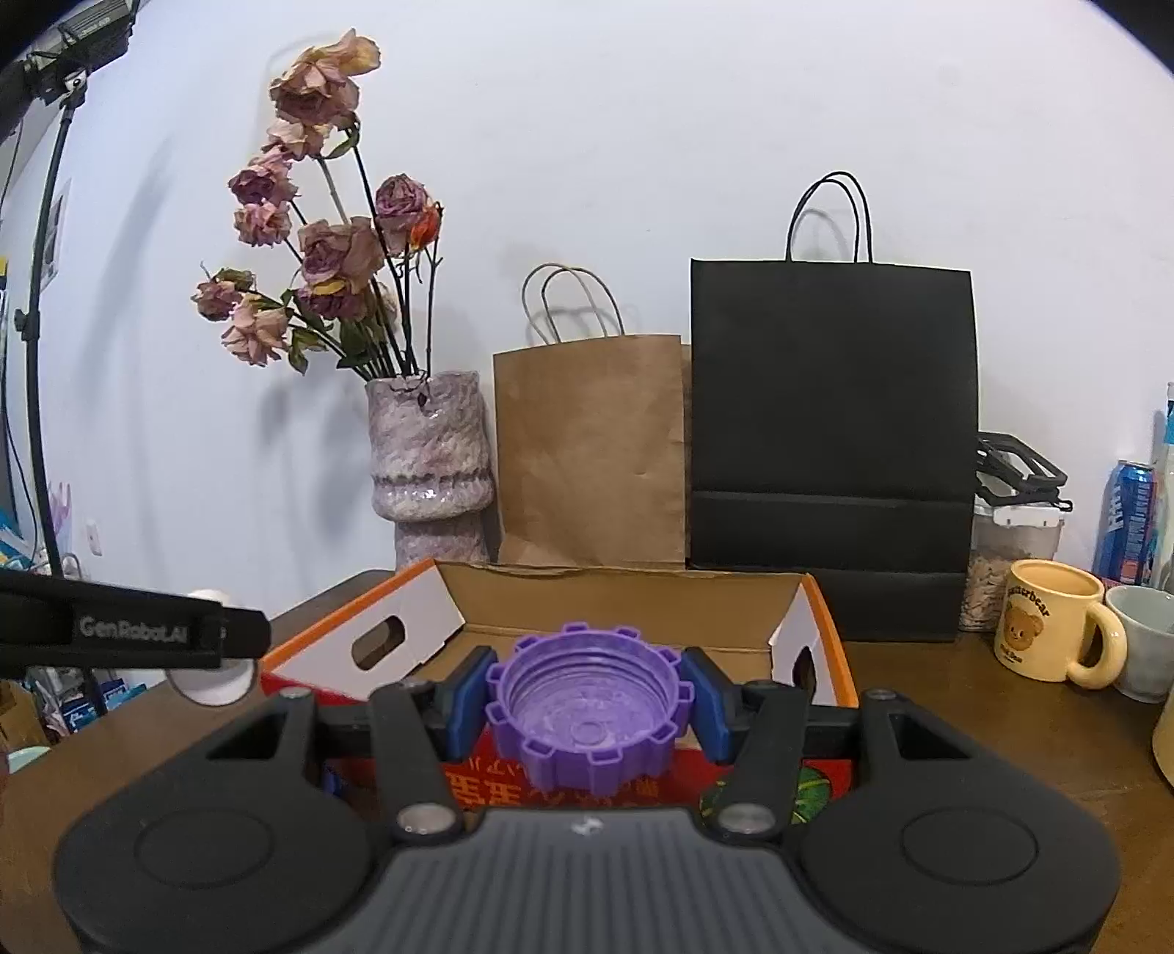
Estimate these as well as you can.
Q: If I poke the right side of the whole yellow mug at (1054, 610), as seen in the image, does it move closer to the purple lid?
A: Yes
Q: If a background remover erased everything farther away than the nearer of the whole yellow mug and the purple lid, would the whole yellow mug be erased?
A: Yes
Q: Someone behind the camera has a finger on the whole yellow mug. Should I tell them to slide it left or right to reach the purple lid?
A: Left
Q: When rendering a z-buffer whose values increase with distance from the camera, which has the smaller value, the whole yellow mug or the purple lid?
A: The purple lid
